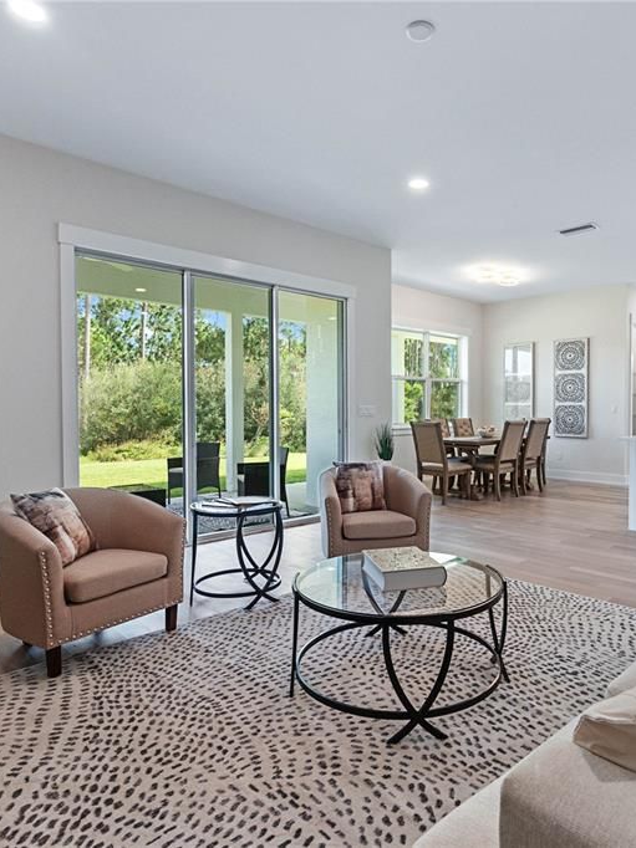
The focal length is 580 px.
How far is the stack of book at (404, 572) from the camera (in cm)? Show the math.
Edges: (364, 572), (444, 566)
Real size: about 33.4 cm
Size in pixels = sqrt((444 - 364)^2 + (572 - 566)^2) = 80 px
Depth = focal length * real size / size in pixels = 580 * 33.4 / 80 = 242.2 cm
